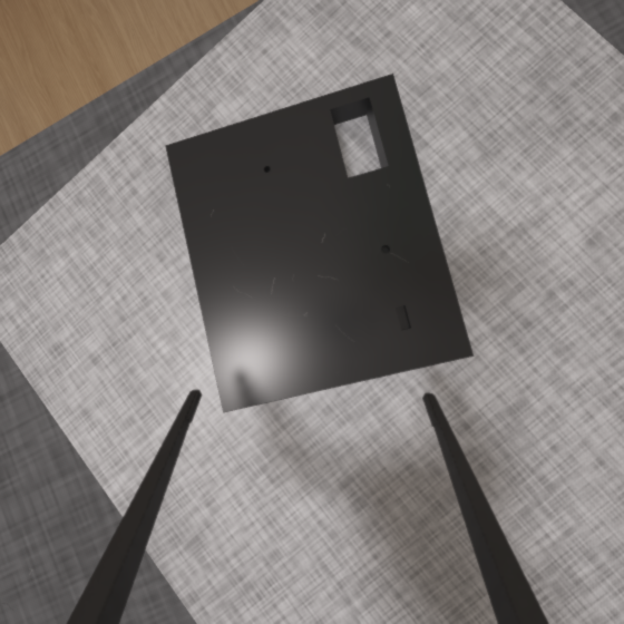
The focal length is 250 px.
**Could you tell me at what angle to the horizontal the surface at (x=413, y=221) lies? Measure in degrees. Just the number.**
0

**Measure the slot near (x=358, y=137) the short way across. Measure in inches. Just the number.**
1.0

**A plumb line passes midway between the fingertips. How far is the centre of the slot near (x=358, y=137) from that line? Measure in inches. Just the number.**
5.8

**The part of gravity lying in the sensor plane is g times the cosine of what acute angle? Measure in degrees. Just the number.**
84

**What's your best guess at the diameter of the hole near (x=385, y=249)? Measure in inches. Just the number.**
0.2

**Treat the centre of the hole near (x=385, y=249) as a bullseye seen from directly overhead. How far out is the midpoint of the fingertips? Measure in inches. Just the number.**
3.4

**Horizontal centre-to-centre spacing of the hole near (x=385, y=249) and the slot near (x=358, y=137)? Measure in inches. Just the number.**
2.8

